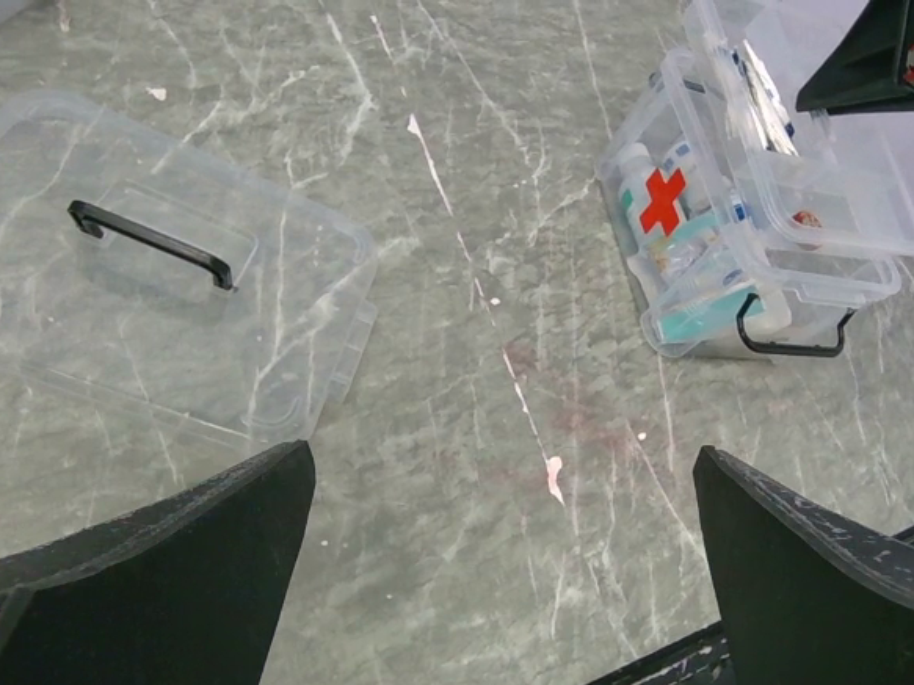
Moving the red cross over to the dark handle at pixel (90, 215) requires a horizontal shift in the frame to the left.
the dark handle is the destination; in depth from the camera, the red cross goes closer
